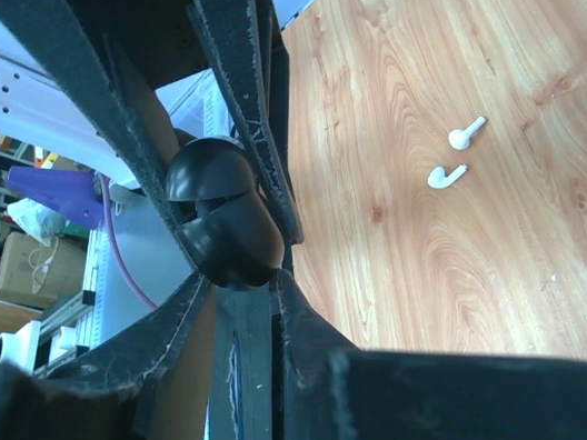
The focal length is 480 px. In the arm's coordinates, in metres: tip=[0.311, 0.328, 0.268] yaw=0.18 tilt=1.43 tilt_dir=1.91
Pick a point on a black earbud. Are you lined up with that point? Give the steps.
Black earbud: pixel (231, 238)
Spot straight below the gripper: (546, 375)
Gap right in the image ≈ 0.023 m, ignoring height (the point only appears left of the landing spot because of the viewpoint)
Gap up in the image ≈ -0.001 m
Image right, in the arm's axes = (cos(yaw), sin(yaw)) = (cos(0.18), sin(0.18)) = (0.984, 0.179)
Image up, in the arm's axes = (-sin(yaw), cos(yaw)) = (-0.179, 0.984)
Move = gap right × image right + gap up × image up = 0.023 × (0.984, 0.179) + (-0.001) × (-0.179, 0.984) = (0.023, 0.003) m
New position = tip + move = (0.311, 0.328) + (0.023, 0.003) = (0.334, 0.331) m
Distance to move = √(0.023² + 0.003²) = 0.023 m
Lined up (within 0.02 m)? 0.023 ≥ 0.02, so no
